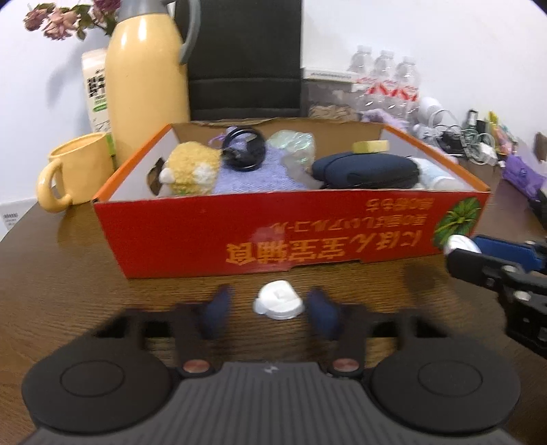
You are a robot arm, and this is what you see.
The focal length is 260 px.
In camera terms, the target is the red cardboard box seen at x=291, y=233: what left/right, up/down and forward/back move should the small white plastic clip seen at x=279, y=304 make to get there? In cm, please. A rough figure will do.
right 1, up 4, forward 1
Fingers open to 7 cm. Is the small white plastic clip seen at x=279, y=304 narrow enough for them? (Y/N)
Y.
